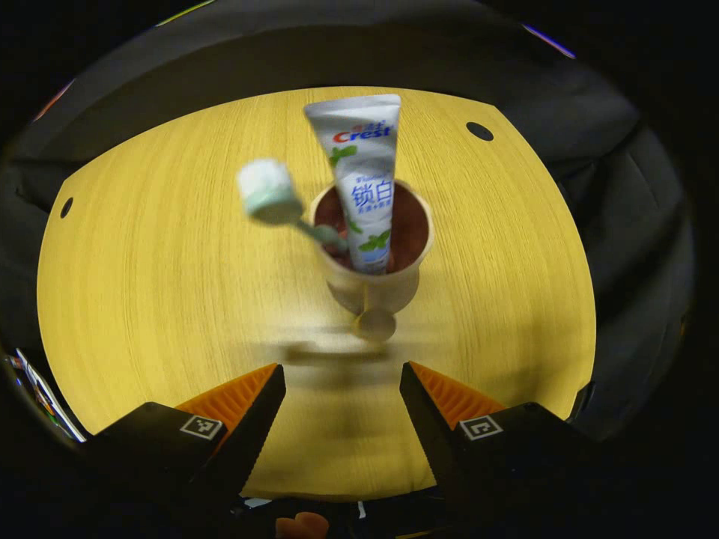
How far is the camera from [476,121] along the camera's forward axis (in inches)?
12.27

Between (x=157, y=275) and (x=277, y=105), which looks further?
(x=277, y=105)

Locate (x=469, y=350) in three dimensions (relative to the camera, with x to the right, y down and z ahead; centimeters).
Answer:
(12.1, 9.9, 22.9)

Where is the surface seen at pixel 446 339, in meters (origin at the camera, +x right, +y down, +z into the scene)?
(0.093, 0.083, 0.231)

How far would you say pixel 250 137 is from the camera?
0.880ft

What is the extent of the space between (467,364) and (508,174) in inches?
12.30

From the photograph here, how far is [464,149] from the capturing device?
0.29m

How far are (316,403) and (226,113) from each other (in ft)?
1.63

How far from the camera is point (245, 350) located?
0.21 meters

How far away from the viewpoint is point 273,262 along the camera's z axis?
236mm

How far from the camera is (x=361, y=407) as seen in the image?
0.21m

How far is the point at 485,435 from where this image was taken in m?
0.06

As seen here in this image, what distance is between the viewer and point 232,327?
0.22 metres

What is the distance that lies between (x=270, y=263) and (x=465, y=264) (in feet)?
0.69

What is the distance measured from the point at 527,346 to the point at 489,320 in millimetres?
80

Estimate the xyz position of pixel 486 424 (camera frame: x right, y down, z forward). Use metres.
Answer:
(0.054, 0.071, 0.068)

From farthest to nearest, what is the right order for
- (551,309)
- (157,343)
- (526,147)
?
(526,147) → (551,309) → (157,343)

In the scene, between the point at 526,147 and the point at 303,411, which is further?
the point at 526,147

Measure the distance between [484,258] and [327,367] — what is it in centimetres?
22.2

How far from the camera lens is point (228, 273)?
0.23m

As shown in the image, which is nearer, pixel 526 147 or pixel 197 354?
pixel 197 354

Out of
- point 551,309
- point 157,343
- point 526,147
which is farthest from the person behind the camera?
point 526,147

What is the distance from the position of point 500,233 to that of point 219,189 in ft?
1.19
